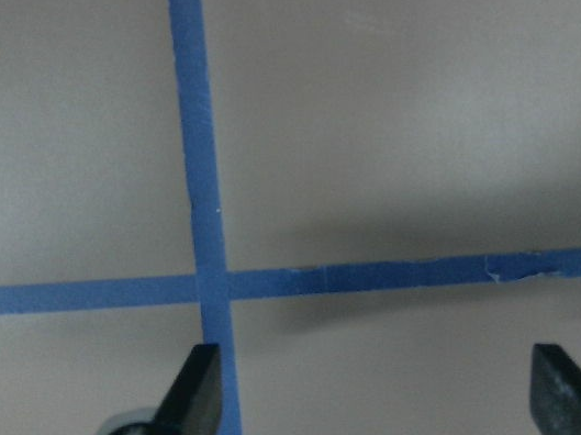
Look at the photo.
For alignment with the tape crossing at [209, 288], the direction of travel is left.
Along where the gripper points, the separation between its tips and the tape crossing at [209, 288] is 1.3 centimetres.
